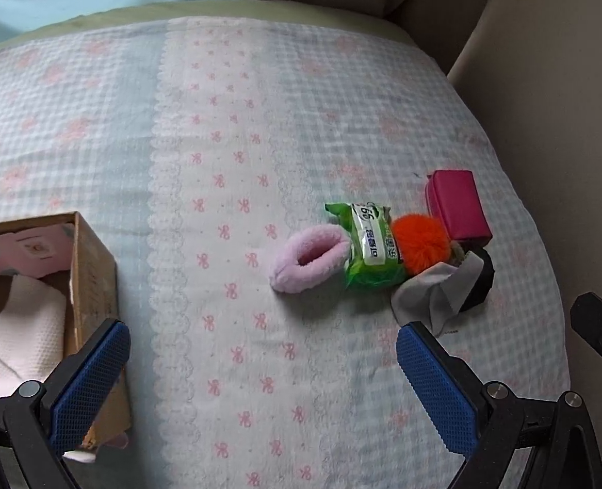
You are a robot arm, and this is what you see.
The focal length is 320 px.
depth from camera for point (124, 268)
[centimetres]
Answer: 27.7cm
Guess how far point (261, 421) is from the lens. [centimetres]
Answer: 25.2cm
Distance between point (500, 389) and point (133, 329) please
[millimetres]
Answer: 286mm
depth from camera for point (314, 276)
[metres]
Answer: 0.270m
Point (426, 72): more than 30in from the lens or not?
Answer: No
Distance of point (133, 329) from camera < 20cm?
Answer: No
